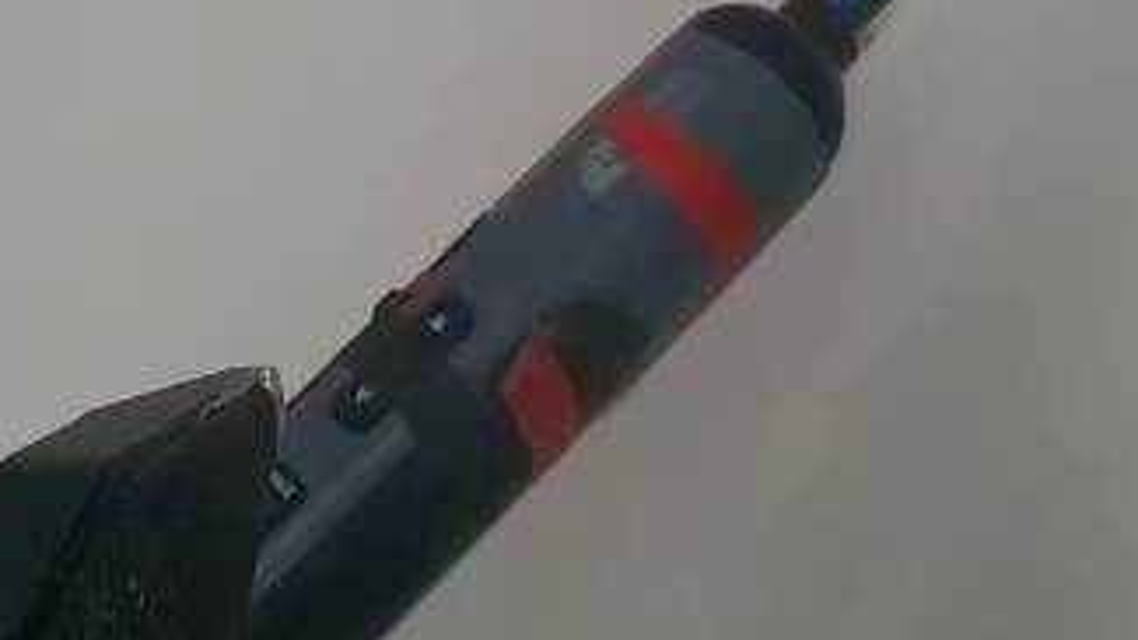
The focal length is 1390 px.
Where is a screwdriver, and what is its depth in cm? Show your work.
Pixel: (579, 285)
Endpoints: (437, 263), (596, 415)
Apparent span = √((596 - 437)² + (415 - 263)²) = 220 px
Physical span ≈ 3.2 cm
Distance = focal length · physical span / apparent span = 1390 · 3.2 / 220 = 20.2 cm
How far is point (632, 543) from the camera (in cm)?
20.9
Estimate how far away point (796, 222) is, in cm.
23.4
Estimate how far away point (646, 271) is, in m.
0.202
